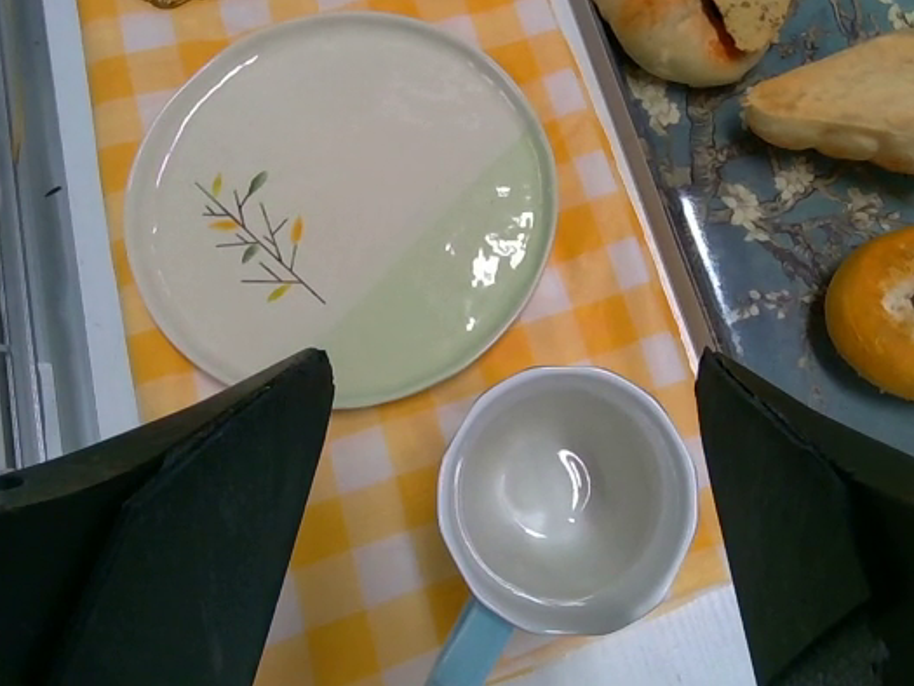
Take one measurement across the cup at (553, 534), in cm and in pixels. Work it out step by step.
Actual size: about 7.8 cm
Edges: (438, 528), (691, 542)
Apparent size = sqrt((691 - 438)^2 + (542 - 528)^2) = 253 px
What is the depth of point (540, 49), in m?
0.37
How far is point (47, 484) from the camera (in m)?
0.07
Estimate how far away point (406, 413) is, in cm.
31.9
